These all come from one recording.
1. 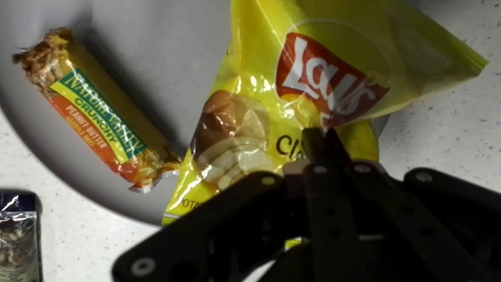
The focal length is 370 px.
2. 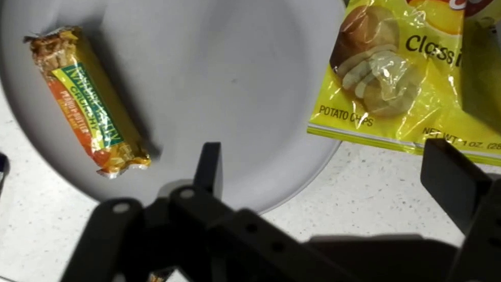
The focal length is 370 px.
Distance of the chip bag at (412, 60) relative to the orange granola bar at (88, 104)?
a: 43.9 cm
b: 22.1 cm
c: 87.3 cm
b
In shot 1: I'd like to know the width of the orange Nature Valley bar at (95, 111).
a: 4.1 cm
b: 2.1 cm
a
